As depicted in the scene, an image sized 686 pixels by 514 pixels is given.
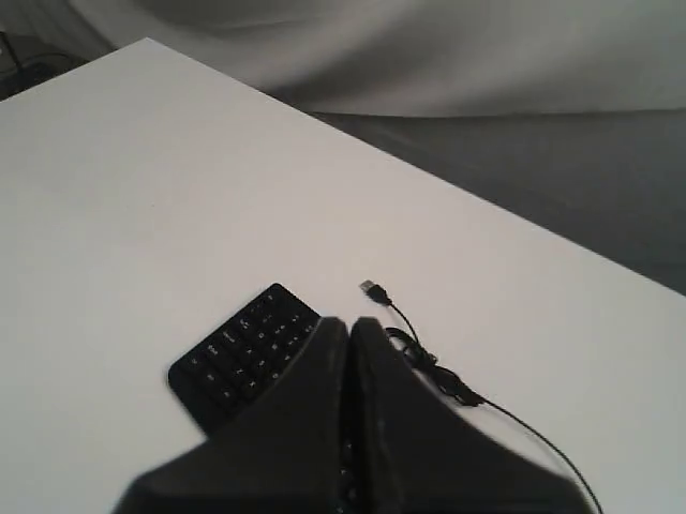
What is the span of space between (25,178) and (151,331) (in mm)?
352

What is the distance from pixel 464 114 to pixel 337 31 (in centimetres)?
25.6

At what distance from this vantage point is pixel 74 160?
2.504 feet

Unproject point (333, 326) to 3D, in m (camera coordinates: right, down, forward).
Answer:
(-0.002, 0.019, 0.109)

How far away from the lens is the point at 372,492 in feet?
0.20

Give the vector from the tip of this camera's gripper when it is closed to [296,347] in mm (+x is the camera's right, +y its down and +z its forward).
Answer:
(-47, 75, 391)

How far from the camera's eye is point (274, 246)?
633 mm

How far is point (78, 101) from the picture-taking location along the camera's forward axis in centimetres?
87.7

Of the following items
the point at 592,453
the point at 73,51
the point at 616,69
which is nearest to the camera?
the point at 592,453

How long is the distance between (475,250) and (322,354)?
1.804ft

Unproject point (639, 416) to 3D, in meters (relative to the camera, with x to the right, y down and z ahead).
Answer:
(0.265, 0.162, 0.477)

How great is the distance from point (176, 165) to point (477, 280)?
443 mm

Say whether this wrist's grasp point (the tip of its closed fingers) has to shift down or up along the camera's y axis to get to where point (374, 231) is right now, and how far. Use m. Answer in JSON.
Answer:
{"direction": "up", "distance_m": 0.038}

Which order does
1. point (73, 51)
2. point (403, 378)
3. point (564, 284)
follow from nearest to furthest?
point (403, 378)
point (564, 284)
point (73, 51)

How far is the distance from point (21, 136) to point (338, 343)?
87.5 centimetres

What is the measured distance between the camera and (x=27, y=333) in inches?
21.77

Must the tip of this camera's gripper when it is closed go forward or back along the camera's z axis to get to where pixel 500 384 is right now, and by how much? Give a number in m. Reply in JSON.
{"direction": "forward", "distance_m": 0.383}

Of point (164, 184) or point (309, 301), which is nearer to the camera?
point (309, 301)

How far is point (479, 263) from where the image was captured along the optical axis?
0.61m

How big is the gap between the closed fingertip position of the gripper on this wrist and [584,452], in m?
0.42

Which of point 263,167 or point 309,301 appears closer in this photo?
point 309,301

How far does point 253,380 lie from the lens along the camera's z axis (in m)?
0.49

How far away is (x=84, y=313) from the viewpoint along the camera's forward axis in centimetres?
57.0

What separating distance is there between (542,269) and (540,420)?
18.2cm

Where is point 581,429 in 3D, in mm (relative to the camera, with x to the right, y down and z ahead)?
(210, 172, 470)

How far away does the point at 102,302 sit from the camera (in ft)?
1.90

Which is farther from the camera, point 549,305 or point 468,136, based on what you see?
point 468,136
